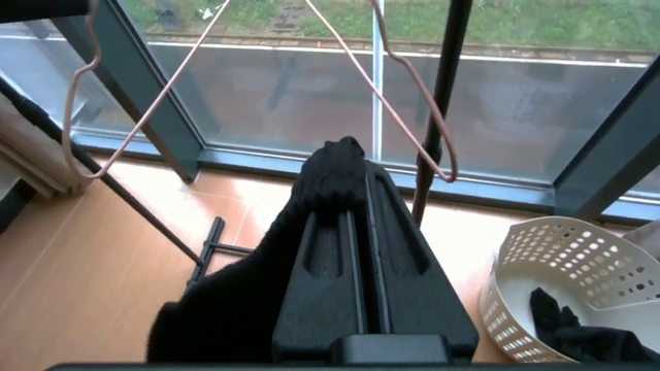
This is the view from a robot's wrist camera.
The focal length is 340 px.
| depth at the point at x=45, y=271 | 1.3 m. |
| range to the point at x=368, y=69 | 1.0 m. |
| more remote of the point at x=106, y=140 and the point at x=342, y=119 | The point at x=106, y=140. |
| the point at x=93, y=328 z-depth | 1.2 m. |
| the point at x=248, y=131 to the point at x=45, y=271 dist | 1.0 m. |
| distance from the point at x=93, y=328 to the point at x=368, y=69 | 1.3 m. |
| dist the point at x=342, y=119 to the point at x=299, y=122 | 0.2 m. |
